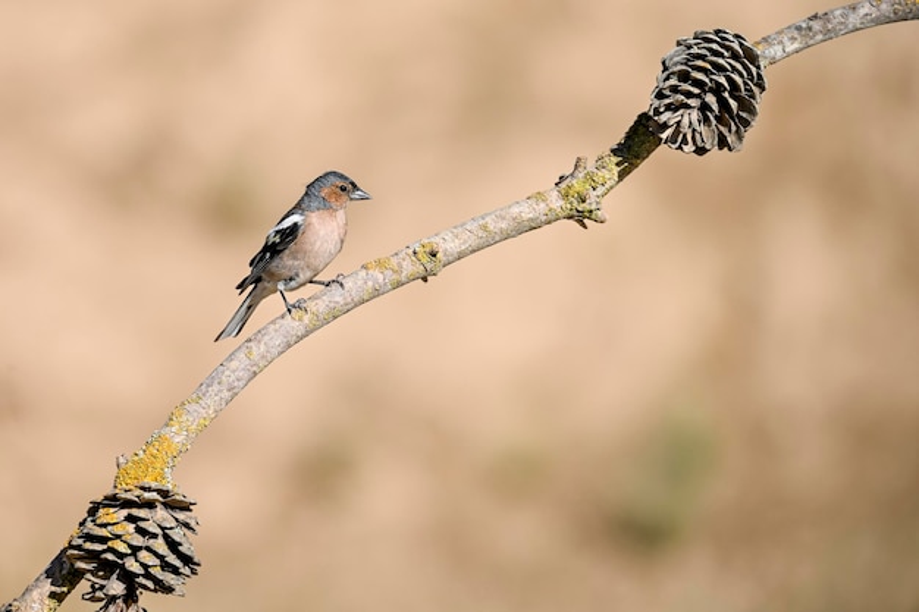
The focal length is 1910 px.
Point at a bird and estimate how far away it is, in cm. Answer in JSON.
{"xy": [298, 245], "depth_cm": 136.9}
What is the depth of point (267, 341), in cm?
92.6
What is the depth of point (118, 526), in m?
0.86
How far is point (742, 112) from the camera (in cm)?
97.6
